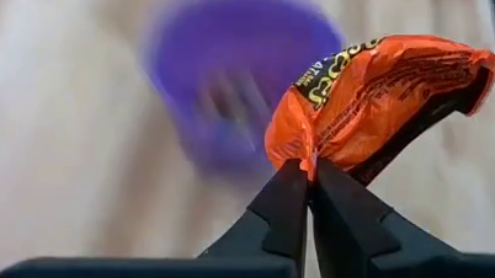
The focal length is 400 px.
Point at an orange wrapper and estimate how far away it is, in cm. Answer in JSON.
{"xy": [379, 90], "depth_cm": 11.3}
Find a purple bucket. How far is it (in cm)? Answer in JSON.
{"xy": [245, 28], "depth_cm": 37.0}
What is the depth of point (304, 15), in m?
0.33
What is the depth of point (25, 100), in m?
0.34
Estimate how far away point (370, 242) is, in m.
0.06
